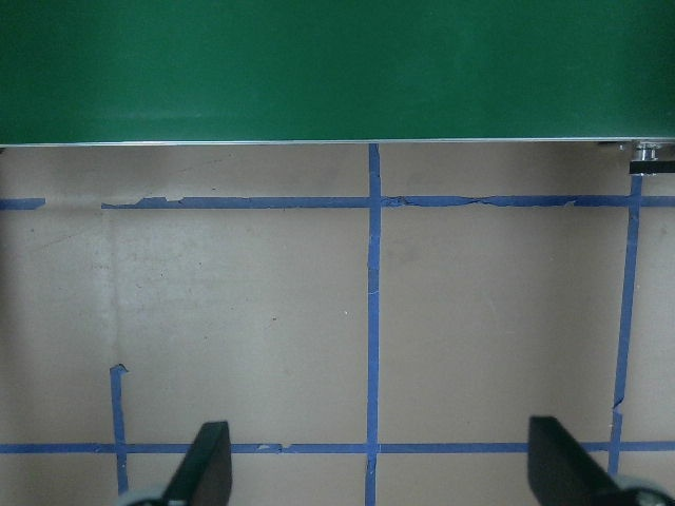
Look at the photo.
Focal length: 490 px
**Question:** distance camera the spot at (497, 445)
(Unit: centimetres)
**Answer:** 48.2

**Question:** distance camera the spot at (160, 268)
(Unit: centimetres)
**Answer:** 45.8

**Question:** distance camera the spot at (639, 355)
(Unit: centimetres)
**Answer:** 46.9

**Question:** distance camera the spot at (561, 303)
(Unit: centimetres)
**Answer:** 46.2

